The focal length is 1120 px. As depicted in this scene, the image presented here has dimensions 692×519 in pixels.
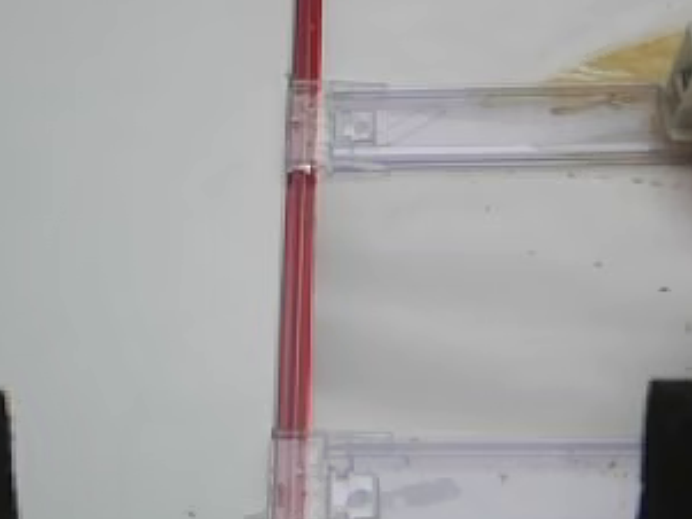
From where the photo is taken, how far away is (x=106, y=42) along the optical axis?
436mm

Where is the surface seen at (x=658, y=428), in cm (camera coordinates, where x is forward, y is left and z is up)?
(11.4, -3.1, -1.7)

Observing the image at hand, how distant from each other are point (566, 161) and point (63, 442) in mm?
194

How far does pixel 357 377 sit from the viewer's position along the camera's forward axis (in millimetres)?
358

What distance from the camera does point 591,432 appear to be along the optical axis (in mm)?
345

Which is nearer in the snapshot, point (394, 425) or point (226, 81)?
point (394, 425)

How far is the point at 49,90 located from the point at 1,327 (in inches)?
3.95

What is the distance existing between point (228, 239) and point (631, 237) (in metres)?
0.136

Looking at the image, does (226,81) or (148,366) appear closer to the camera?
(148,366)

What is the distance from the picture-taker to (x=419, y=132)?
40.6 centimetres

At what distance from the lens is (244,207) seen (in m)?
0.393

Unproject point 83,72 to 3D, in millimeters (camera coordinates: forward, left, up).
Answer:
(428, 101, 72)

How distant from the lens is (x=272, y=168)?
40.1 cm

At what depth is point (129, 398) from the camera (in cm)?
35.9

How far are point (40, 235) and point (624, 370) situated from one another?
201 mm

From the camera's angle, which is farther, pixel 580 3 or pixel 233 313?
pixel 580 3

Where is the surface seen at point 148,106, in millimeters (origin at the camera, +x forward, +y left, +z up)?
(418, 74, 57)

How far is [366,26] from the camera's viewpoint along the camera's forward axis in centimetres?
43.3

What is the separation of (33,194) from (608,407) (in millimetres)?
210

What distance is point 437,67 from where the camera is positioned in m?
0.420

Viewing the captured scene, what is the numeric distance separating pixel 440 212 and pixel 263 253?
6.3 centimetres
